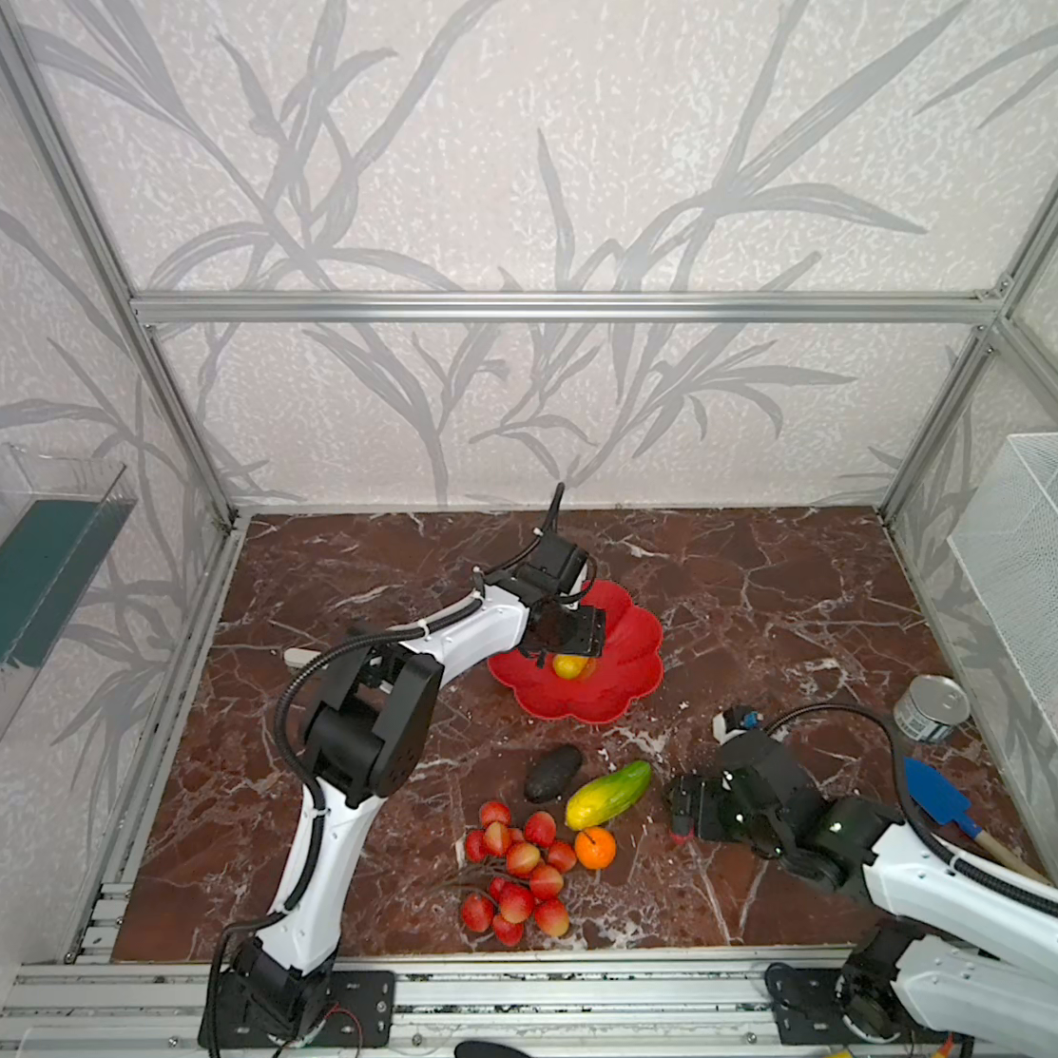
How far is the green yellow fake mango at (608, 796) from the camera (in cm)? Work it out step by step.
True span ≈ 13.0 cm
Opposite edges: (565, 823), (652, 769)
Apparent span = √((652 − 565)² + (823 − 769)²) = 102 px
Focal length ≈ 700 px
Depth = focal length × true span / apparent span = 700 × 13.0 / 102 = 89.2 cm
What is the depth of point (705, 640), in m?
1.075
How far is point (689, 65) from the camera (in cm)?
76.9
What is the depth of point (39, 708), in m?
0.821
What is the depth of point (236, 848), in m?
0.867
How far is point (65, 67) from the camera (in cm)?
75.5
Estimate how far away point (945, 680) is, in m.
0.951
